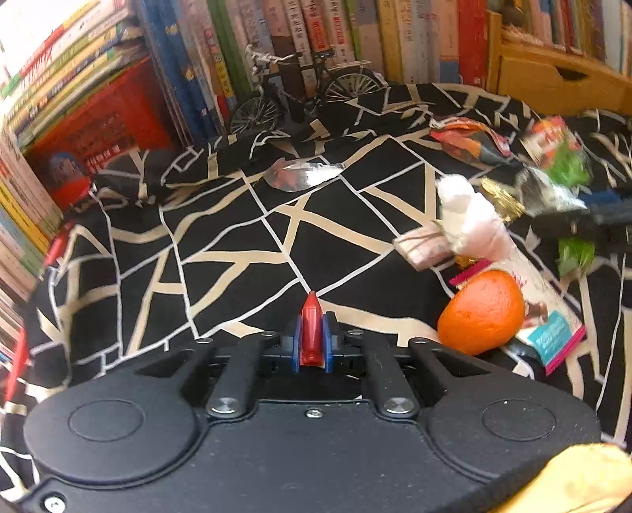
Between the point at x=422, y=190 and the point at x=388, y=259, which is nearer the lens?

the point at x=388, y=259

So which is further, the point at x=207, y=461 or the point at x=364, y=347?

The point at x=364, y=347 is further away.

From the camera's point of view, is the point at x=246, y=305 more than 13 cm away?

yes

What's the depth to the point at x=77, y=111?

22.0 cm, roughly.

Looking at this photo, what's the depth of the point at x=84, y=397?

About 4.9 cm.

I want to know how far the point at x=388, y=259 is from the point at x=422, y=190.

I get 7.2 cm.

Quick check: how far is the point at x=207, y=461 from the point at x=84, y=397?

~3.8 cm

